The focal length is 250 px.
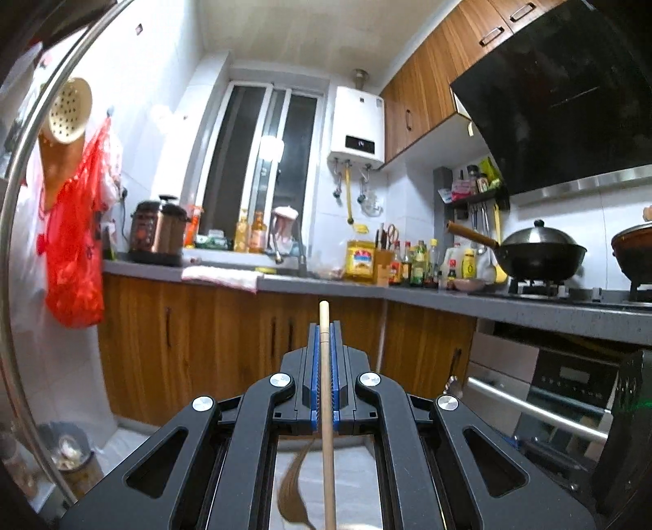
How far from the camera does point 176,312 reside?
30.74 inches

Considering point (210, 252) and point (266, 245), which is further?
point (266, 245)

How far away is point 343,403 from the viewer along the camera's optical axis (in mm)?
71

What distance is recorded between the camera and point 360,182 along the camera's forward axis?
1532mm

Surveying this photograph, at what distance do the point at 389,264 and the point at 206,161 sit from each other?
134.6 cm

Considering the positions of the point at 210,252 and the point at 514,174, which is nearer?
the point at 514,174

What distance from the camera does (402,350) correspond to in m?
0.823

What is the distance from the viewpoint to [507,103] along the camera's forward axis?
2.029 feet

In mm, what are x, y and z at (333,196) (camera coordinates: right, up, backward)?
(44, 451, -1511)

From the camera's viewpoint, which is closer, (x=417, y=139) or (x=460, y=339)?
(x=460, y=339)

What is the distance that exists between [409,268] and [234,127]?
1.492 metres

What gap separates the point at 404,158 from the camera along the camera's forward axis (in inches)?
52.14

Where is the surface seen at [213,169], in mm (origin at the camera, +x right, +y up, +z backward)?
(-758, 666, -1463)

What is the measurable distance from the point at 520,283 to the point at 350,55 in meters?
1.809

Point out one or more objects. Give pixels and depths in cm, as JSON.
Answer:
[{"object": "wooden kitchen cabinets", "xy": [203, 342], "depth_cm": 80.8}, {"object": "grey countertop", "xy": [509, 309], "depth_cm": 40.1}]

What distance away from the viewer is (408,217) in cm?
135.5

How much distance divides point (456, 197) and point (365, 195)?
584mm

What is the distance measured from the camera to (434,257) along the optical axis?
125.6cm
